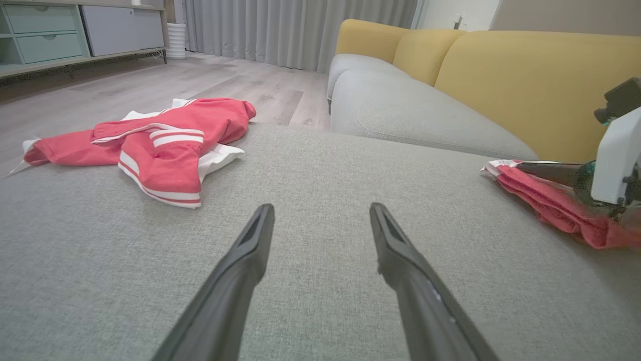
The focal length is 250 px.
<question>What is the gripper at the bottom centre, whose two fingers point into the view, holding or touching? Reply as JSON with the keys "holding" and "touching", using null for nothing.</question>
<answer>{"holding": null, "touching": null}</answer>
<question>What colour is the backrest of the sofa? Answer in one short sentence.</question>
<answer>The sofa's backrest is yellow.</answer>
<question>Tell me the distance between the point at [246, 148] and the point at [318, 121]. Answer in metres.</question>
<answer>~1.42 m</answer>
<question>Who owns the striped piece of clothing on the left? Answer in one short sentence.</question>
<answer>The photo can't tell me who owns it.</answer>
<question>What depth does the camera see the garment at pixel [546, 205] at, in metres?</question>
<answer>~0.27 m</answer>
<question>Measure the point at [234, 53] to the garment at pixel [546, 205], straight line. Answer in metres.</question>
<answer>~4.00 m</answer>
